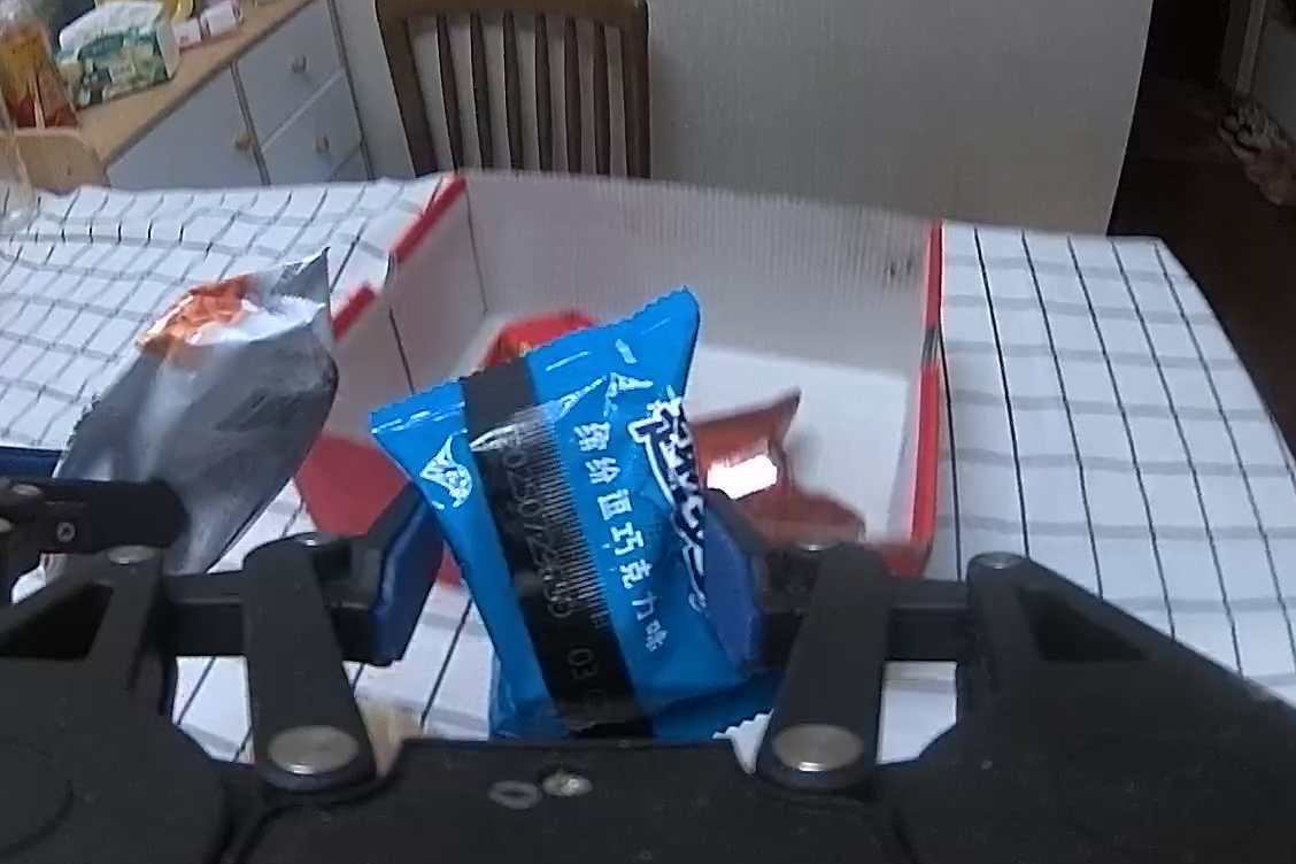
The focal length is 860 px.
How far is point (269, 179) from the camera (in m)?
1.138
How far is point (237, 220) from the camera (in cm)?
70.0
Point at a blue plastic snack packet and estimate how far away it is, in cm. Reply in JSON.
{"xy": [553, 462], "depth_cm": 13.3}
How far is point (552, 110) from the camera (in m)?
1.286
